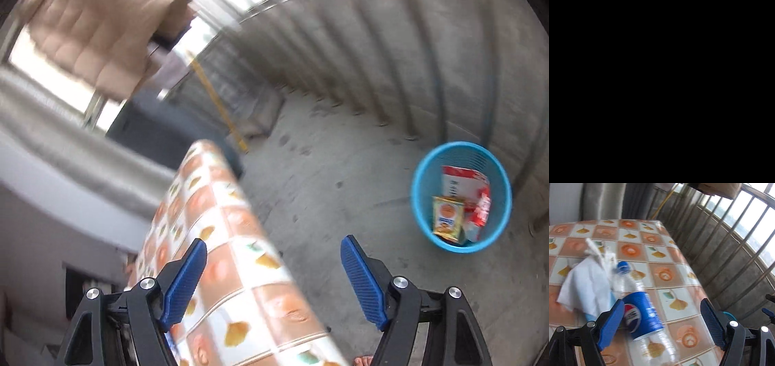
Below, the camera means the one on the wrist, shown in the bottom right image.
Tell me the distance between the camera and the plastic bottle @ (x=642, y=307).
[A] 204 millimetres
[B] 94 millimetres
[A] 204 millimetres
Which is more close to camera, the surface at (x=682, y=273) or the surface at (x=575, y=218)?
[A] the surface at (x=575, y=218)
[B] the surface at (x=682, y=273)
[B] the surface at (x=682, y=273)
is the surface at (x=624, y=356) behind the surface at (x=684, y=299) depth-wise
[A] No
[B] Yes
[A] No
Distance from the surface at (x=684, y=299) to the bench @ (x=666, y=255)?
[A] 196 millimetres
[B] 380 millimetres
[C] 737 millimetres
[A] 196 millimetres
